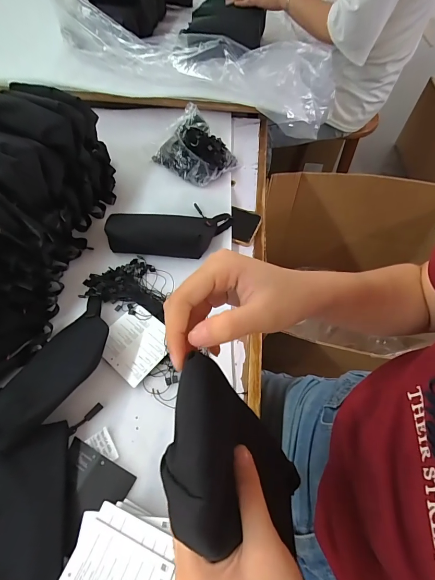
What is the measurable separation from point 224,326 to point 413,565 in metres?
0.238

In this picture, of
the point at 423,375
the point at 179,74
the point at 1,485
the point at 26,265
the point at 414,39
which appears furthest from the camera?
the point at 414,39

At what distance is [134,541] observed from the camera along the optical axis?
29.3 cm

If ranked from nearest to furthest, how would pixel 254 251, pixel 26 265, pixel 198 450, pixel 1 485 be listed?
pixel 198 450 → pixel 1 485 → pixel 26 265 → pixel 254 251

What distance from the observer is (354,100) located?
0.914 m

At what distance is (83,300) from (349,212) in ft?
2.912

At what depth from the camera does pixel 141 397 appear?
1.333 feet

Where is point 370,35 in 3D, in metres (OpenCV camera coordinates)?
(0.381, -0.636, 0.771)

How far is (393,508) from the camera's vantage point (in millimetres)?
259

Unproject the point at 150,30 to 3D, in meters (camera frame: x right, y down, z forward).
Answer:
(-0.202, -0.788, 0.937)

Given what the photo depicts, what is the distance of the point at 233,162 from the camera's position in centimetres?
66.1

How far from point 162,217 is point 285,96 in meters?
0.422

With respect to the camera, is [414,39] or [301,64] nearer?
[301,64]

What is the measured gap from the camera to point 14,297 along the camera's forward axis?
42.8 centimetres

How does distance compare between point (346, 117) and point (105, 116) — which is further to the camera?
point (346, 117)

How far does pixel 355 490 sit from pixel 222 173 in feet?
1.854

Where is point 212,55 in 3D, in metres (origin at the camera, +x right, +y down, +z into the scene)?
(-0.012, -0.515, 0.676)

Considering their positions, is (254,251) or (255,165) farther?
(255,165)

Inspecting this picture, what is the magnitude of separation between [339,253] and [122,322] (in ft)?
3.113

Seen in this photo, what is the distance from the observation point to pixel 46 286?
485 mm

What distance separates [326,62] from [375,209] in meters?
0.484

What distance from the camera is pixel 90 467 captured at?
355 mm

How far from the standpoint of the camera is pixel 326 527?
0.301 metres
